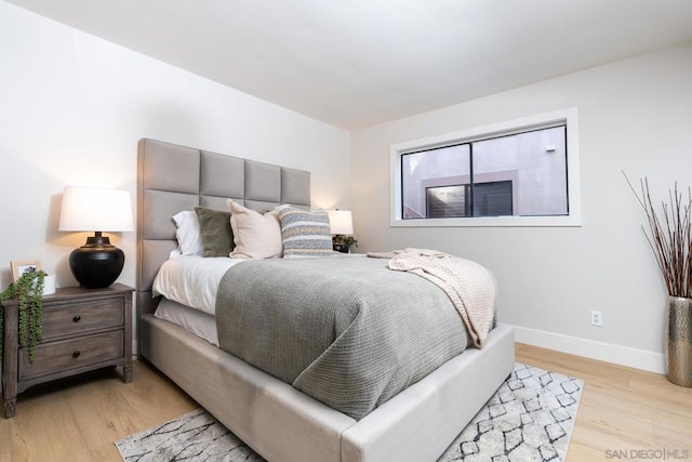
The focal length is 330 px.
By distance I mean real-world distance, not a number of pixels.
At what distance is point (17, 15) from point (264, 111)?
5.93 feet

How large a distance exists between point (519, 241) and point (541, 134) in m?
1.04

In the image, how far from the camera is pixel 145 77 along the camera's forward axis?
2570 mm

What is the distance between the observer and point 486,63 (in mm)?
2623

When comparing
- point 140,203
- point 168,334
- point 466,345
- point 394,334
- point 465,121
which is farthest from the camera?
point 465,121

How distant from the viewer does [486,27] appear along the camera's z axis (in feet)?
7.14

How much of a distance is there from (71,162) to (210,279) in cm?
136

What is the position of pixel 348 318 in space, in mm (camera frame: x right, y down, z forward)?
(9, 294, 1120)

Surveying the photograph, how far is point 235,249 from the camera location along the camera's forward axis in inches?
95.3

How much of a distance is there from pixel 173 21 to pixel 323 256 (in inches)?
72.3

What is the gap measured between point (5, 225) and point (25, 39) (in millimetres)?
1155

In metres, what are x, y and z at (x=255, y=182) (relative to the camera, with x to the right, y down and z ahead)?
(-0.86, -0.47, 3.19)

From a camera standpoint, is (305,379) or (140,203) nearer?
(305,379)

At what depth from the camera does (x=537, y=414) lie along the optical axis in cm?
174

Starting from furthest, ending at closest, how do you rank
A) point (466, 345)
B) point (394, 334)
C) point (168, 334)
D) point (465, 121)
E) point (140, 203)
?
point (465, 121)
point (140, 203)
point (168, 334)
point (466, 345)
point (394, 334)

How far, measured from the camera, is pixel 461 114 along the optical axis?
340 cm

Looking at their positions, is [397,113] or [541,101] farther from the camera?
[397,113]

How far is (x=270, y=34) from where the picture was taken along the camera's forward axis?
7.42 ft

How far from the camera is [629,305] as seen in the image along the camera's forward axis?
8.19ft

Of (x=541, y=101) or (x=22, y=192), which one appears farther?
(x=541, y=101)

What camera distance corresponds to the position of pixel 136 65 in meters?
2.53

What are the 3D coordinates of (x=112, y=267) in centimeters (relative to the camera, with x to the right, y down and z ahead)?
(-147, 23, 211)

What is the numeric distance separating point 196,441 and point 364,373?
1001 millimetres
